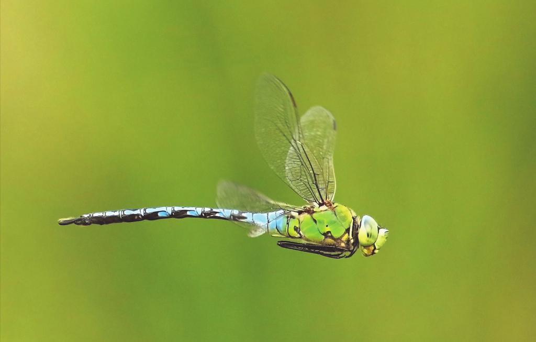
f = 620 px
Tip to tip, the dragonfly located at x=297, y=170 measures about 8 cm.
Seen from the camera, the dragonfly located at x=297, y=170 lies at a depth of 14 cm.
